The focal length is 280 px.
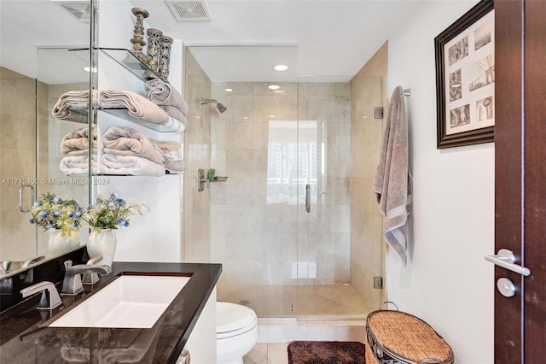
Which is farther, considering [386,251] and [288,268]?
[288,268]

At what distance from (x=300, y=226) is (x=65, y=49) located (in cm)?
225

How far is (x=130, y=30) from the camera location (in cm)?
168

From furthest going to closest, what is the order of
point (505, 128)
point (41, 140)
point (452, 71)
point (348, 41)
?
point (348, 41) > point (452, 71) > point (41, 140) > point (505, 128)

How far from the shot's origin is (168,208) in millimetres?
2055

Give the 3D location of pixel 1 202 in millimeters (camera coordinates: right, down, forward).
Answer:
(-835, 62, 860)

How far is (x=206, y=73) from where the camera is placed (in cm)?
243

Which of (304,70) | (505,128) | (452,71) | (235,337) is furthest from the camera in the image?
(304,70)

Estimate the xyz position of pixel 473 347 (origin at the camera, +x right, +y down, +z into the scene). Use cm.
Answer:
(88, 73, 123)

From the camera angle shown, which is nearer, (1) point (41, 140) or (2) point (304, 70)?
(1) point (41, 140)

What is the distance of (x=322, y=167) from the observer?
109 inches

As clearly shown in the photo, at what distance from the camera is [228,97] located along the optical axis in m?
2.66

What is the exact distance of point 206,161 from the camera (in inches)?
102

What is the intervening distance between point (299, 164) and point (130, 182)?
1528 mm

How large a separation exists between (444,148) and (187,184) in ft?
5.75

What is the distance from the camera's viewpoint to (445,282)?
1.43 metres

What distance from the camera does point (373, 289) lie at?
7.72ft

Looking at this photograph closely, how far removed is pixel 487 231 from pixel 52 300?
63.9 inches

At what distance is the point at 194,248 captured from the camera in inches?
92.4

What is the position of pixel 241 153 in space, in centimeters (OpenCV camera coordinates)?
(-30, -28, 274)

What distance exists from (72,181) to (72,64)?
1.67 ft

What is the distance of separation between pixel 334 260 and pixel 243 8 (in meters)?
2.34
